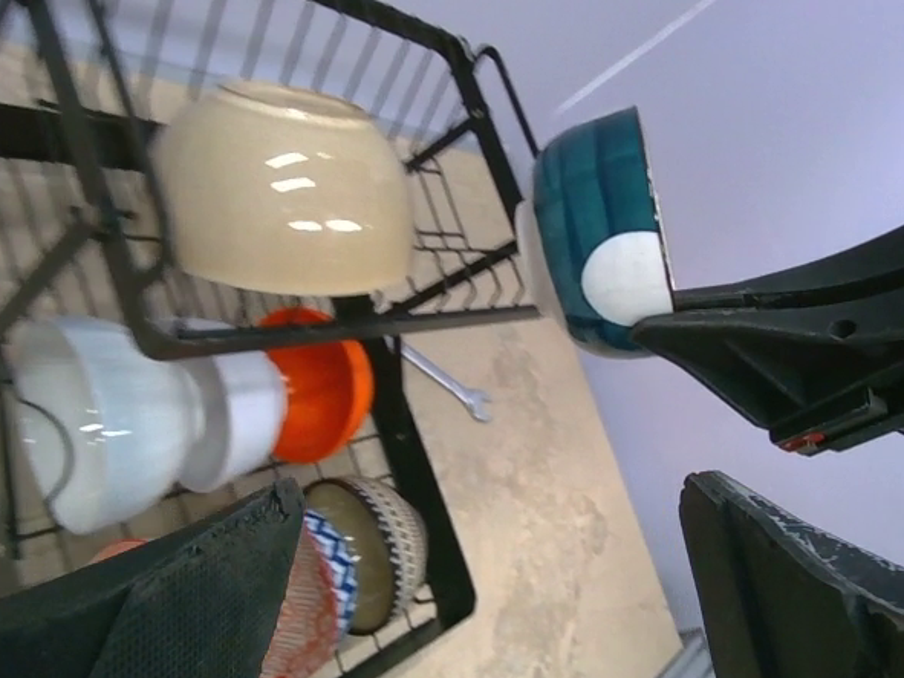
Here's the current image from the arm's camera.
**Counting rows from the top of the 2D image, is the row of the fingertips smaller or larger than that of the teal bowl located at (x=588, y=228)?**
larger

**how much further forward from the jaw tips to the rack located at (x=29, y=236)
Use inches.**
10.9 in

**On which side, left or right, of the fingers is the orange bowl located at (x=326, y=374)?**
left

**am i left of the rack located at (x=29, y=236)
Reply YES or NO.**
NO

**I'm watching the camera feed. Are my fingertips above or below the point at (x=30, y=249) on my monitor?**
below

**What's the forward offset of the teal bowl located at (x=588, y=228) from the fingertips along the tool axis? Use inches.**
5.4 in

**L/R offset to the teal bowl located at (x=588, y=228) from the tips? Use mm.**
28 mm right

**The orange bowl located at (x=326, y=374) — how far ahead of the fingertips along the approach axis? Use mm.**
236 mm

